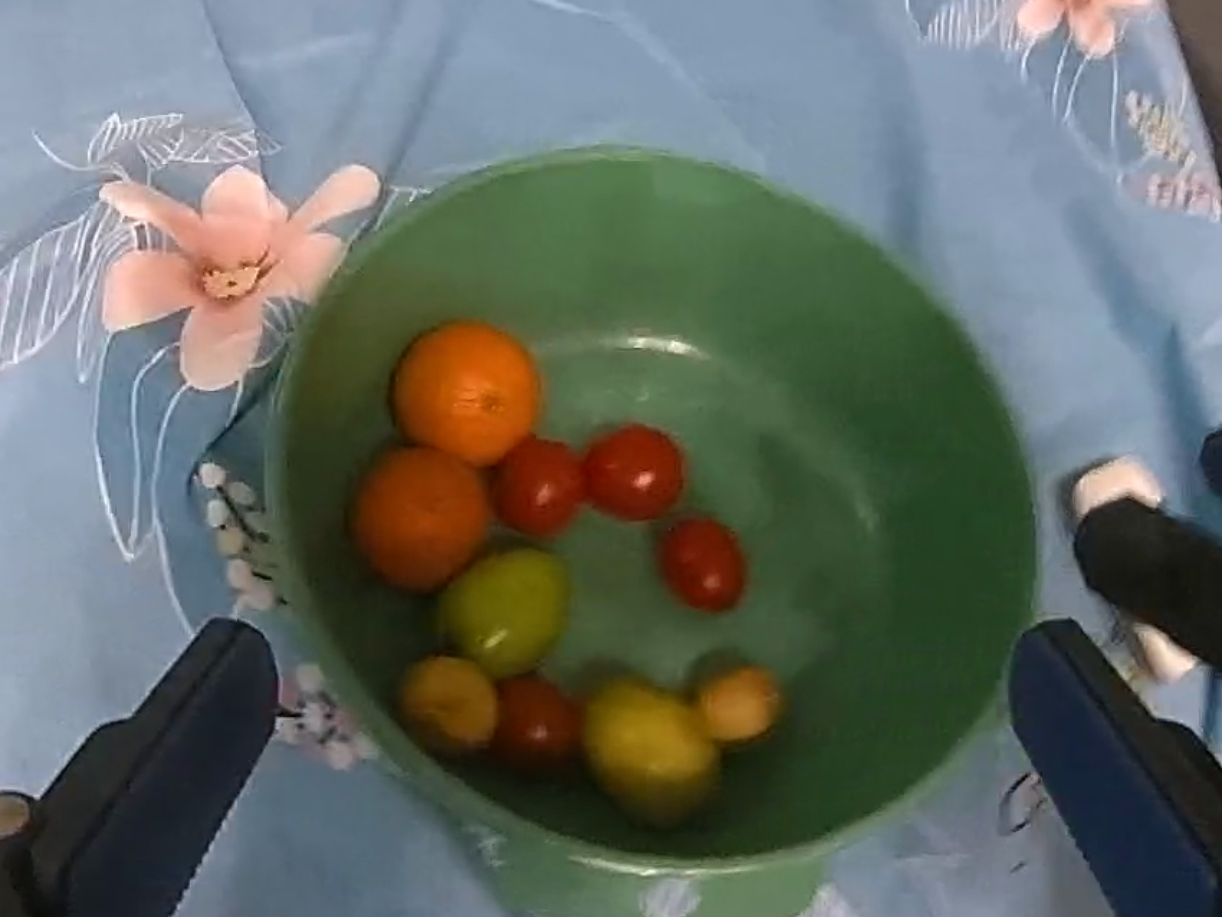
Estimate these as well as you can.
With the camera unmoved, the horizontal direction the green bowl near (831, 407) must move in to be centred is left.
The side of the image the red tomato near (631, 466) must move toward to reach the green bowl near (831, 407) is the right.
